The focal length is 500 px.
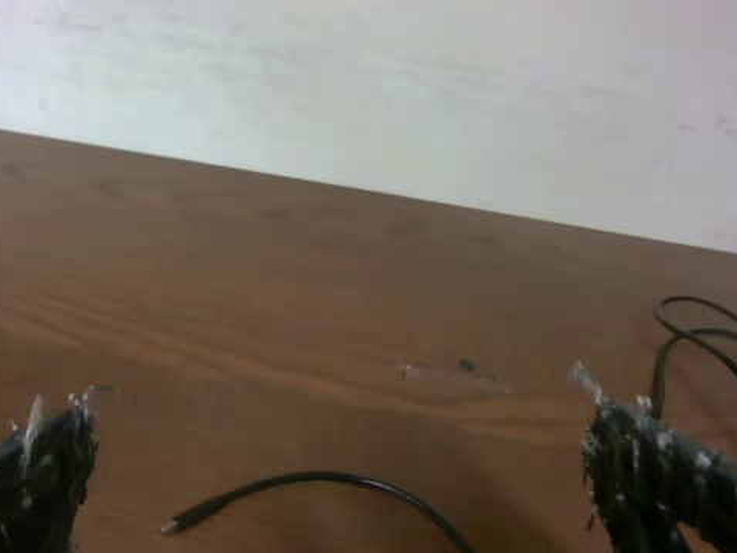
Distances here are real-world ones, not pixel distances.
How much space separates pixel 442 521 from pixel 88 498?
0.592 ft

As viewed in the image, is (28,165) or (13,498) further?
(28,165)

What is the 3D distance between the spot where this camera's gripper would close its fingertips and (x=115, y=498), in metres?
0.20

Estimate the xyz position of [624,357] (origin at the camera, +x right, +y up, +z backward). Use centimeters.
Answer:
(20.1, -6.4, -40.8)

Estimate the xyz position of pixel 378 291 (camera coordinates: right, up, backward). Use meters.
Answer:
(0.008, -0.012, -0.432)

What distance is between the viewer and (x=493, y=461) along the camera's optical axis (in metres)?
0.30

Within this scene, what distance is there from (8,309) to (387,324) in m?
0.28

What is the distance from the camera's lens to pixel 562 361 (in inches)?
15.38

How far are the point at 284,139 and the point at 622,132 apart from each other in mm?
376

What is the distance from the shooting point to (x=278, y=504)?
25.5cm

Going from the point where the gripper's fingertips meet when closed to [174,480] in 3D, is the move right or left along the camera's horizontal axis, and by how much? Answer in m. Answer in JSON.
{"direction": "left", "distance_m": 0.095}

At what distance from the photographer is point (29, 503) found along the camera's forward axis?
0.08 m

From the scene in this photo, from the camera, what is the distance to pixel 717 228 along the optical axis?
1.963 ft

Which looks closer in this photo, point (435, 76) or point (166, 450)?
point (166, 450)

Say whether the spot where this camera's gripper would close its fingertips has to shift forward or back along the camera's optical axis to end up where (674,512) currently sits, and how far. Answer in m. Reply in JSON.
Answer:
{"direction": "back", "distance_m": 0.023}

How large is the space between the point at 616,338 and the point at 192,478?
347mm

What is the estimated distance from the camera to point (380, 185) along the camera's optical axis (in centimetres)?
61.5

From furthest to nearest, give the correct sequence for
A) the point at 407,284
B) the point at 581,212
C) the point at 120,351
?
1. the point at 581,212
2. the point at 407,284
3. the point at 120,351

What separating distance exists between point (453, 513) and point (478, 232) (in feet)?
1.14

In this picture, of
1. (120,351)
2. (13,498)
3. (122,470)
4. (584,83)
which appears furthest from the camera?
(584,83)

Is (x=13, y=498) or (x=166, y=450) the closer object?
(x=13, y=498)

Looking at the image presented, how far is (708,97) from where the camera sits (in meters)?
0.53

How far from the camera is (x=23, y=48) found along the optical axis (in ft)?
1.85

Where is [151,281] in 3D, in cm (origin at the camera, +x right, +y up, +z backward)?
(-17.7, -0.4, -39.3)

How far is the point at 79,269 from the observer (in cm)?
39.2

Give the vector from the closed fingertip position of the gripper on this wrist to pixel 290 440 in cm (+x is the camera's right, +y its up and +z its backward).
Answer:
(-3.8, -6.1, -19.4)

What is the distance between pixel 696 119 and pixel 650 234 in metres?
0.13
